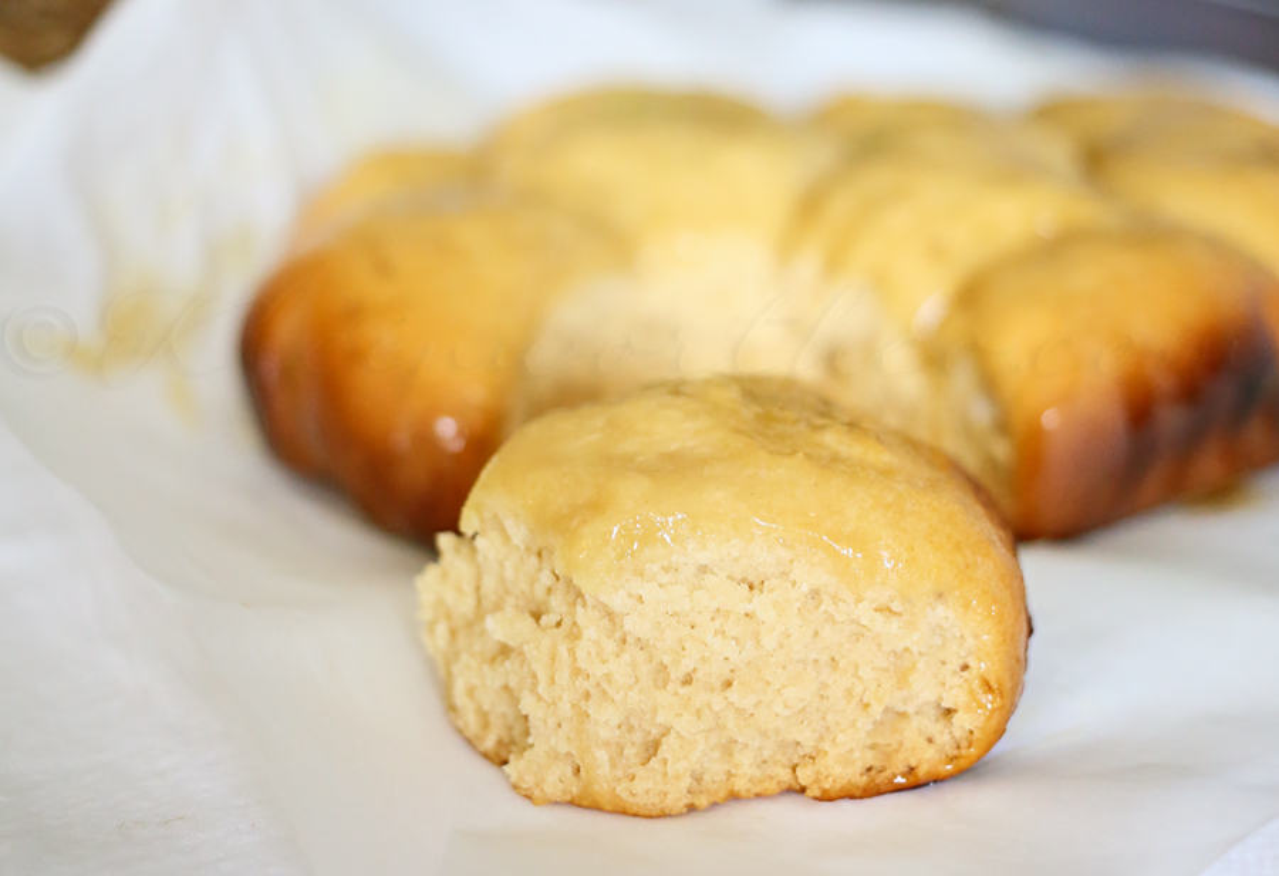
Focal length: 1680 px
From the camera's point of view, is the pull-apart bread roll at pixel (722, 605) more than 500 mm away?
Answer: No.
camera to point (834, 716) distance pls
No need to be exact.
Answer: I'd say 209 mm.
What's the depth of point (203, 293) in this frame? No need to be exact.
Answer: Maybe 304 mm.
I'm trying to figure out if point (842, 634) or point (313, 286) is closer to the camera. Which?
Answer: The closer one is point (842, 634).
